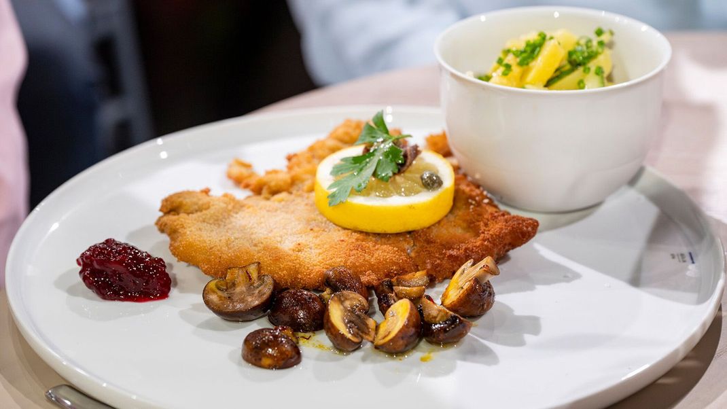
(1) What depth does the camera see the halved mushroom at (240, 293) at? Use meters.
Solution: Roughly 0.448 m.
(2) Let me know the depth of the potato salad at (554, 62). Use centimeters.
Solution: Roughly 51.6 cm.
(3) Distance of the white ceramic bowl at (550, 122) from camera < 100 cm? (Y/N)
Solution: Y.
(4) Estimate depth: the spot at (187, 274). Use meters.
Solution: Roughly 0.478 m.
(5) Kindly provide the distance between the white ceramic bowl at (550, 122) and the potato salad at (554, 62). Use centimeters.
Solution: Roughly 4.2 cm.
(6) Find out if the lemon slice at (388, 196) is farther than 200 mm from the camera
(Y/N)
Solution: Y.
